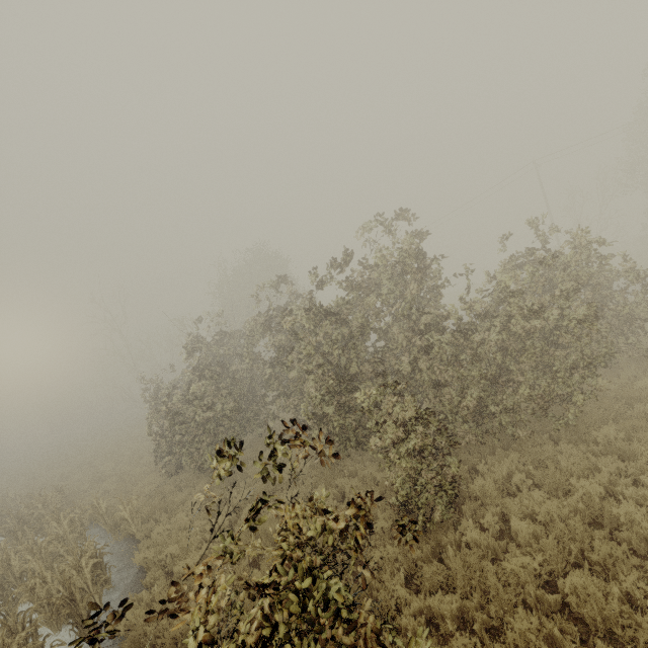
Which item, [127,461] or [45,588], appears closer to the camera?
[45,588]

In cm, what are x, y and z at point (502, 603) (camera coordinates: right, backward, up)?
(273, -496, -428)

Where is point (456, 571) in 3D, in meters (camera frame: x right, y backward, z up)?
(2.22, -5.45, -4.16)

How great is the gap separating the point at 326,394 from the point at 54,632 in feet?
29.2

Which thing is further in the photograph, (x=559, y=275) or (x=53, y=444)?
(x=53, y=444)

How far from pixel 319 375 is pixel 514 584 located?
589 centimetres

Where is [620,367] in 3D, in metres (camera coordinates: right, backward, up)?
(9.76, -10.68, -1.42)

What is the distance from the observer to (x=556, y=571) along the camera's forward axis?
5246 mm

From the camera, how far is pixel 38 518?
45.0ft

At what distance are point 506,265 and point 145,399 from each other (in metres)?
20.2

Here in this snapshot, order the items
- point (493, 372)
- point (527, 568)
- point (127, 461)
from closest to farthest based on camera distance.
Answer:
point (527, 568) < point (493, 372) < point (127, 461)

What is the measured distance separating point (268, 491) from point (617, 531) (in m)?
9.14

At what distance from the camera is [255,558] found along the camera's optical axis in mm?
8234

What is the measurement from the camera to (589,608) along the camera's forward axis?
4.43m

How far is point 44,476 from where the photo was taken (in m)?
25.2

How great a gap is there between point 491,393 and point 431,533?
15.0 feet

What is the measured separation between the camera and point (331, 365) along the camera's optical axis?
9.55 meters

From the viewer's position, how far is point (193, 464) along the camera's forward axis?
495 inches

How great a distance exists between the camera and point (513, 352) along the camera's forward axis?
28.2ft

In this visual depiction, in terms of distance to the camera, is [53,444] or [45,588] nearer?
[45,588]

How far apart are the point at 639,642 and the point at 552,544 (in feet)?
4.10

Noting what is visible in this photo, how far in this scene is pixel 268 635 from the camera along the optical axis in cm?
215

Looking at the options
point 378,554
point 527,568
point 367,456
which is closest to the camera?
point 527,568
